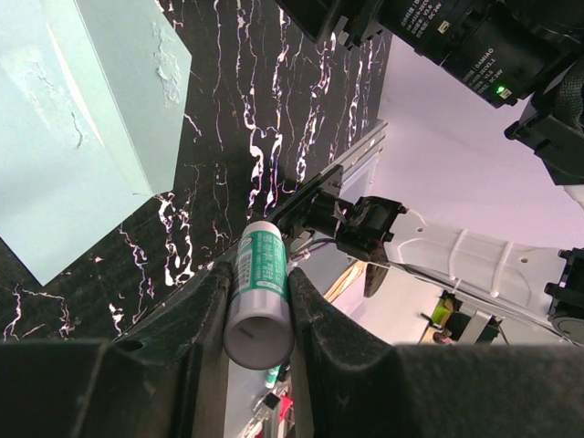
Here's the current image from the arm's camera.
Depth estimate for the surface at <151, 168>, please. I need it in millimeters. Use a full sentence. In this image, the depth of the surface at <151, 168> is roughly 316 millimeters.
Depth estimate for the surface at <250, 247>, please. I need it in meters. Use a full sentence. The range from the camera to the surface at <250, 247> is 0.146 meters.
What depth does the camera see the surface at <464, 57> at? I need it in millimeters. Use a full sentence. The distance between the lens and the surface at <464, 57> is 262 millimeters.
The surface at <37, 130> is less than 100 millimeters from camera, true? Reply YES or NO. NO
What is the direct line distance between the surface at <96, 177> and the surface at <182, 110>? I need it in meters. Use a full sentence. distance from the surface at <96, 177> to the surface at <182, 110> is roughly 0.093 meters
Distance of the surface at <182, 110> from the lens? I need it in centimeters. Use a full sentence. From where the picture was taken, the surface at <182, 110> is about 32.6 centimeters away.
